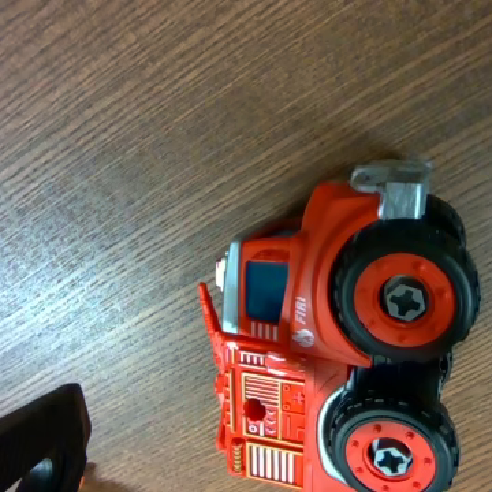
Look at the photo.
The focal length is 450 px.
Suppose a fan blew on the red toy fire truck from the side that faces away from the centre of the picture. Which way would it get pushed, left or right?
left
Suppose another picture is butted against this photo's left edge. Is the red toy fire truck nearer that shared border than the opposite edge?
no
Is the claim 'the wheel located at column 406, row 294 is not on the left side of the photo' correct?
yes
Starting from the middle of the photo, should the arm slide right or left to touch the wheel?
right
